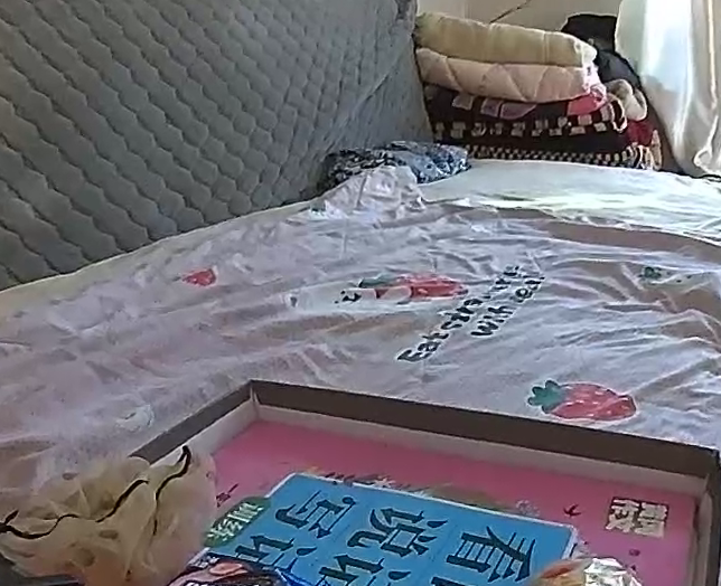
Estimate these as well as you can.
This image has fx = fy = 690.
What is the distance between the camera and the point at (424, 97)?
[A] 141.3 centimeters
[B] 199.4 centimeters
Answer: B
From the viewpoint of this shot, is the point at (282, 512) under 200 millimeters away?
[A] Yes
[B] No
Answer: B
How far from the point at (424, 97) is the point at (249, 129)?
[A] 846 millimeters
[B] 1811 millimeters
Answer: A
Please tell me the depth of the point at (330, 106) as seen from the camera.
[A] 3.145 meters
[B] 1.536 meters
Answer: B
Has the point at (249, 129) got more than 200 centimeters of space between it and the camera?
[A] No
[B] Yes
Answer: A
